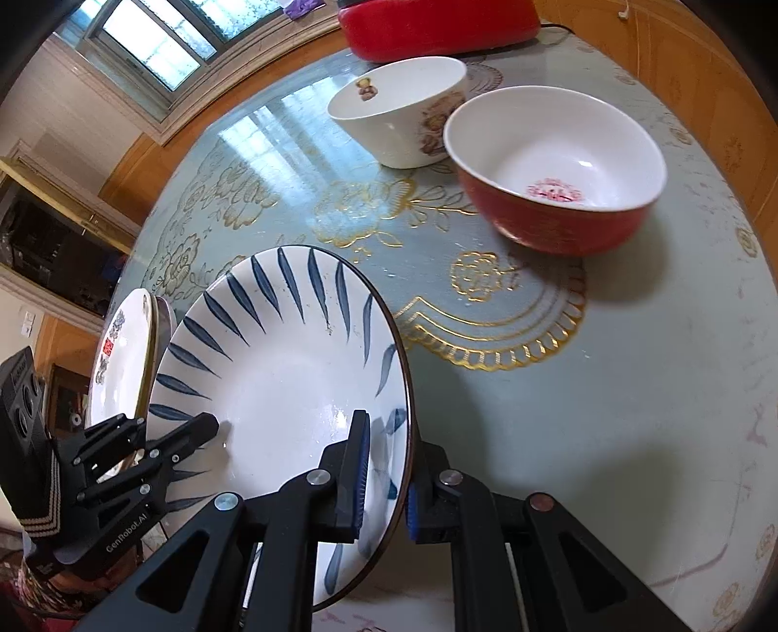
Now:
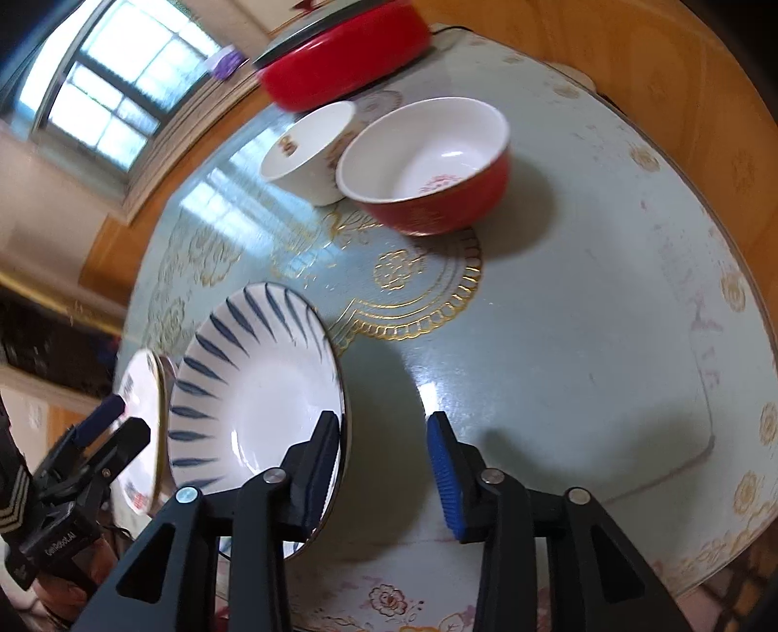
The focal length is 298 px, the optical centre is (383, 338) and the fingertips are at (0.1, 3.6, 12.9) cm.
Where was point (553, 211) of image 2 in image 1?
[666, 268]
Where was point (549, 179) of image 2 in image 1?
[664, 229]
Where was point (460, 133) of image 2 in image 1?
[597, 145]
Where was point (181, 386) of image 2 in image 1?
[173, 351]
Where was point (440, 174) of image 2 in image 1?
[552, 178]
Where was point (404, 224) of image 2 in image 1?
[518, 229]
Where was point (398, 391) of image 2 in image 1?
[457, 428]
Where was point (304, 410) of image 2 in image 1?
[320, 416]
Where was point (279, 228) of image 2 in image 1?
[325, 183]
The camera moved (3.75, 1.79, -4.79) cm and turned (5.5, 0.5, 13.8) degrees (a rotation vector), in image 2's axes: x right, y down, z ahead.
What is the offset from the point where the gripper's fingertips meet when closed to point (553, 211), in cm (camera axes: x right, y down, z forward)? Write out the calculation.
Match in image 1: (666, 268)
Lens distortion: too large to triangulate
Estimated depth ≈ 17.6 cm
Right of the camera ≈ 12.4 cm
Down from the camera ≈ -9.2 cm
From the fingertips = (right, down, depth) − fingertips = (12.4, -9.2, 17.6) − (0.1, 3.6, 12.9) = (12.3, -12.8, 4.7) cm
Between the fingers? no
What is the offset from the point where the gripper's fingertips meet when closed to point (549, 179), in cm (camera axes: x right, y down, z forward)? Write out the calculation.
Match in image 1: (664, 229)
Lens distortion: too large to triangulate
Estimated depth ≈ 18.5 cm
Right of the camera ≈ 13.2 cm
Down from the camera ≈ -12.6 cm
From the fingertips = (right, down, depth) − fingertips = (13.2, -12.6, 18.5) − (0.1, 3.6, 12.9) = (13.1, -16.2, 5.6) cm
Between the fingers? no
